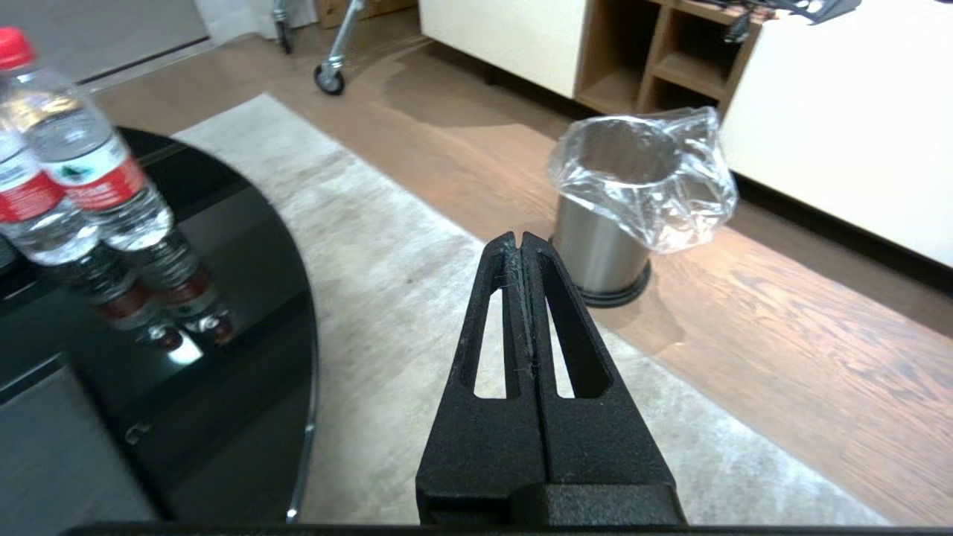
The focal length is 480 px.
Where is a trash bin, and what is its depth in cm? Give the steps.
Position in the image: (627, 213)
Endpoints: (557, 216), (736, 199)
Apparent size = sqrt((736 - 557)^2 + (216 - 199)^2) = 180 px
True size ≈ 30.9 cm
Depth = focal length * true size / apparent size = 480 * 30.9 / 180 = 82.4 cm
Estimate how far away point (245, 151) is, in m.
1.378
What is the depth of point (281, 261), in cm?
50.8
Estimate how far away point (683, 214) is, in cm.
78.1
